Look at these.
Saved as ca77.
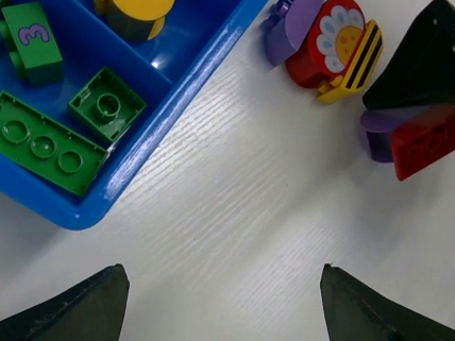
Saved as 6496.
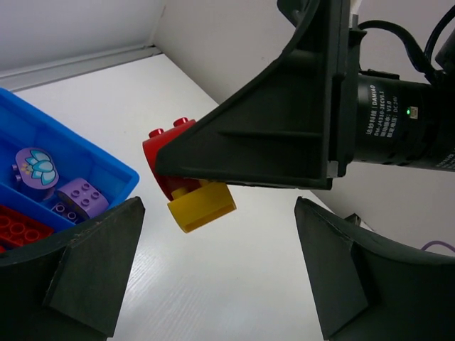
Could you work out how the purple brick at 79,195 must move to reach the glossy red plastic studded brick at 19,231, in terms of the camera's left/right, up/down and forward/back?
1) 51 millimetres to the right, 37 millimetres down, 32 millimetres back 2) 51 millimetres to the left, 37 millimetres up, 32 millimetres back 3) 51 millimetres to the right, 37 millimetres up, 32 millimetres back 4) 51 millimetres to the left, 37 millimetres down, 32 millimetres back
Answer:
4) 51 millimetres to the left, 37 millimetres down, 32 millimetres back
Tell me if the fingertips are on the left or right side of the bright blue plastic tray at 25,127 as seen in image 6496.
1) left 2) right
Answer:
2) right
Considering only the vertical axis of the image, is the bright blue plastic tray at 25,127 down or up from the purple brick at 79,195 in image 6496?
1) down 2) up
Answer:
2) up
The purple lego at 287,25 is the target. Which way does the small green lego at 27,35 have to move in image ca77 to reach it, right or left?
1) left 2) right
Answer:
2) right
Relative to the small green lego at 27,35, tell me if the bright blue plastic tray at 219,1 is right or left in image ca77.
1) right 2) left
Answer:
1) right
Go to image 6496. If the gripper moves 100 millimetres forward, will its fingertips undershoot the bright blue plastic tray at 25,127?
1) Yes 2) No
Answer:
1) Yes
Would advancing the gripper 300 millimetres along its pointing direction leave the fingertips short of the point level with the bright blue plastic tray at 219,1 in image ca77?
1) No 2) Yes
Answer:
1) No
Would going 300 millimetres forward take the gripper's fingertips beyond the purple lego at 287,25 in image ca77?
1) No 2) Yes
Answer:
2) Yes
